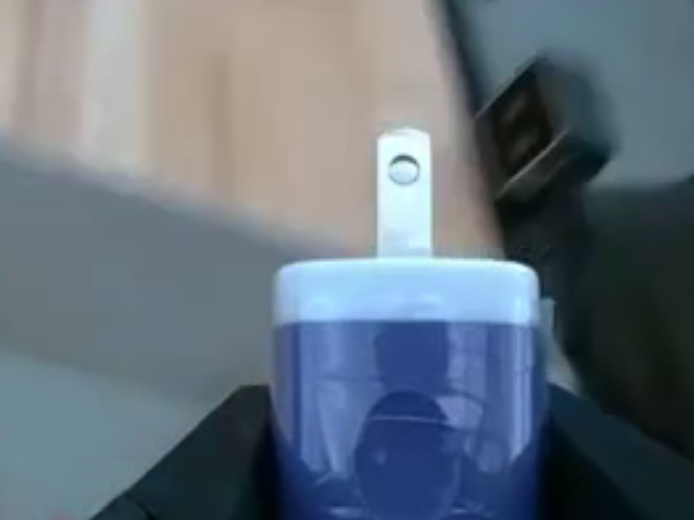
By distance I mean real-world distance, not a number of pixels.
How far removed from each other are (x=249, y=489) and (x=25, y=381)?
0.563ft

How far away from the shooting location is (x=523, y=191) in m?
0.338

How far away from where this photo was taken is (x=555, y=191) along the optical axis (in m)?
0.328

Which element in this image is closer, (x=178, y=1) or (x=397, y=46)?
(x=178, y=1)

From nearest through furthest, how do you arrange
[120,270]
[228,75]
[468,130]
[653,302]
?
[120,270], [228,75], [468,130], [653,302]

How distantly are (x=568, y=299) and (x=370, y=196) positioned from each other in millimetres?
84

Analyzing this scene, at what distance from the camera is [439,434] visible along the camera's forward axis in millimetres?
85

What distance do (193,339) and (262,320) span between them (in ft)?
0.072

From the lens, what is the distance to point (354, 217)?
12.62 inches

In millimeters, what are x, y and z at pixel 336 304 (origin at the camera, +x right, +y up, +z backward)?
(-1, -5, -87)

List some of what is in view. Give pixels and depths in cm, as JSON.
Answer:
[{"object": "blue-faced charger block", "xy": [402, 428], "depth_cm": 8.5}]

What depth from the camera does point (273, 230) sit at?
187 mm

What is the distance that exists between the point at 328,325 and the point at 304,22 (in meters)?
0.307

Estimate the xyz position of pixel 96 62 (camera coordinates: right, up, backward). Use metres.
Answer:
(-0.091, 0.072, -0.307)

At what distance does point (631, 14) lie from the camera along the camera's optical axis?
100.75 inches

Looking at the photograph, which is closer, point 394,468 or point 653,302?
point 394,468

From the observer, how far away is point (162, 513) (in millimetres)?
70

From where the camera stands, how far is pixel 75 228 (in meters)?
0.186
